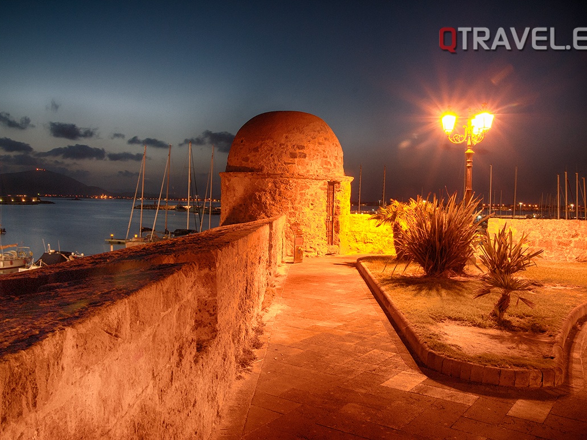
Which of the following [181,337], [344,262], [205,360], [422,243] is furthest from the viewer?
[344,262]

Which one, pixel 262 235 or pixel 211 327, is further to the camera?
pixel 262 235

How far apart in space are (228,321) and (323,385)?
120cm

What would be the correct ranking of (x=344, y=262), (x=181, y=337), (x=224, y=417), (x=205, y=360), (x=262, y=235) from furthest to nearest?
1. (x=344, y=262)
2. (x=262, y=235)
3. (x=224, y=417)
4. (x=205, y=360)
5. (x=181, y=337)

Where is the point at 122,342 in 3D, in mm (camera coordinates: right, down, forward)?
(-626, 449, 1544)

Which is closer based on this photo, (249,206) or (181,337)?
(181,337)

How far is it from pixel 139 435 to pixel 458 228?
8414mm

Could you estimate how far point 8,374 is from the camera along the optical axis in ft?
3.35

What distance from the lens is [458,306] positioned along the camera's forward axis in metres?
6.54

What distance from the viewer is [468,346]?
480 cm

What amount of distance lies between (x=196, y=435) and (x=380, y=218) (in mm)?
10900

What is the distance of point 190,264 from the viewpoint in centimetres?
248

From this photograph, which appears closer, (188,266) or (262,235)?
(188,266)

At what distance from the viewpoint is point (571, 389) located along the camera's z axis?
4.00 meters

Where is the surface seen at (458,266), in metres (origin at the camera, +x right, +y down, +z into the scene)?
(3.64, 1.03, 9.30)

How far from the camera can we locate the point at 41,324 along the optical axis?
1.33 metres

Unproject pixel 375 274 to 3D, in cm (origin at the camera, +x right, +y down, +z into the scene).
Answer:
(183, 122, 943)

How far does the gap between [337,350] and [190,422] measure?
2.72 meters

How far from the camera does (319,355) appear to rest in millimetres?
4740

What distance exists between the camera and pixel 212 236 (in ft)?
14.4

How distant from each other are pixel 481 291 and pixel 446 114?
18.2 feet

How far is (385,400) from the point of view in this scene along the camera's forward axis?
3702 mm

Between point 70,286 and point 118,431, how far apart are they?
31.8 inches
